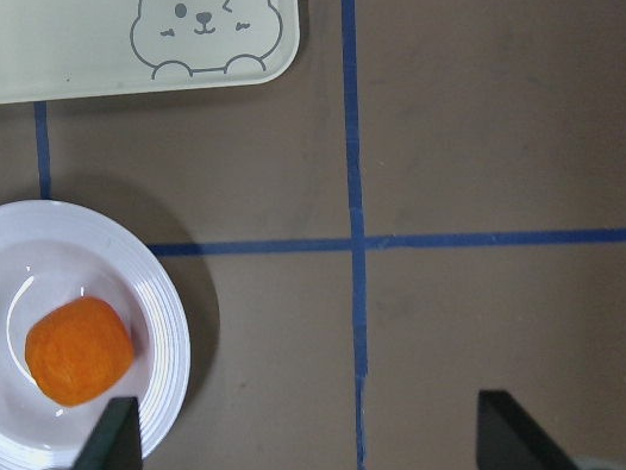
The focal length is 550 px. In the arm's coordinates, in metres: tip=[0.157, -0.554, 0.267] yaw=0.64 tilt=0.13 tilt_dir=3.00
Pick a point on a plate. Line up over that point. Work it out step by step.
Plate: pixel (19, 259)
Going straight down, the gripper lands at: (314, 273)
Offset right in the image ≈ -0.229 m
Offset up in the image ≈ 0.015 m
Image right, in the arm's axes = (cos(yaw), sin(yaw)) = (cos(0.64), sin(0.64)) = (0.802, 0.597)
Image up, in the arm's axes = (-sin(yaw), cos(yaw)) = (-0.597, 0.802)
Move = offset right · image right + offset up · image up = -0.229 · (0.802, 0.597) + 0.015 · (-0.597, 0.802) = (-0.193, -0.125) m
New position = tip + move = (0.157, -0.554) + (-0.193, -0.125) = (-0.036, -0.679) m
Length of the move = √((-0.193)² + (-0.125)²) = 0.230 m
Lined up to begin with (within 0.02 m)? 0.230 ≥ 0.02, so no
